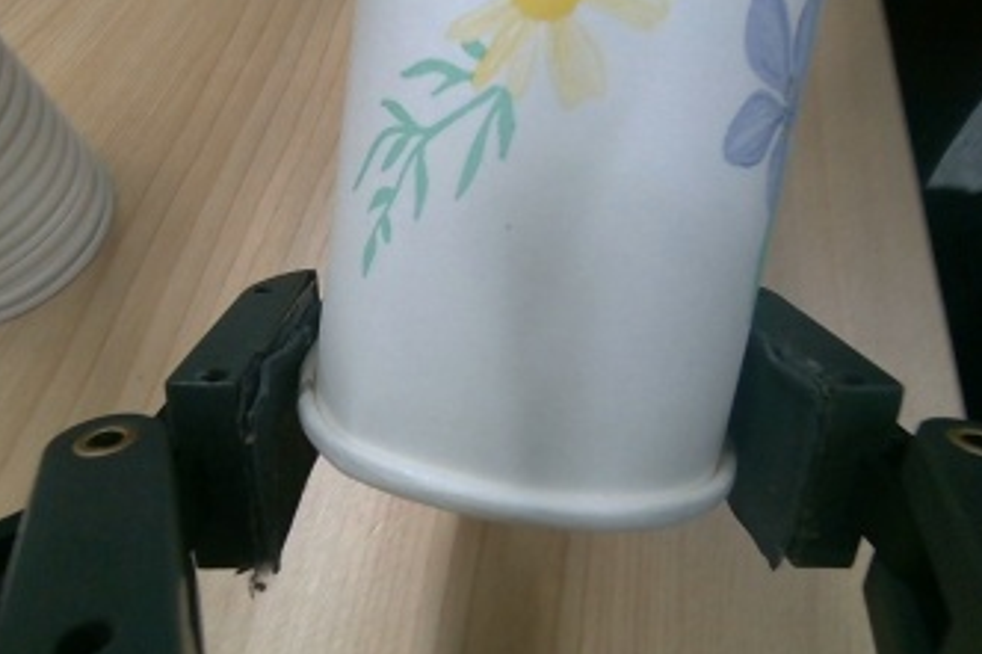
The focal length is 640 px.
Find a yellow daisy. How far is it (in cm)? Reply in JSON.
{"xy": [527, 22], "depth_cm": 6.0}
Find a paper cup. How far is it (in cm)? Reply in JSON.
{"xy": [575, 99], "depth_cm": 6.0}
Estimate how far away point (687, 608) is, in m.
0.134
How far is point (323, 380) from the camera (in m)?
0.080
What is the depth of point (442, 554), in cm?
14.3
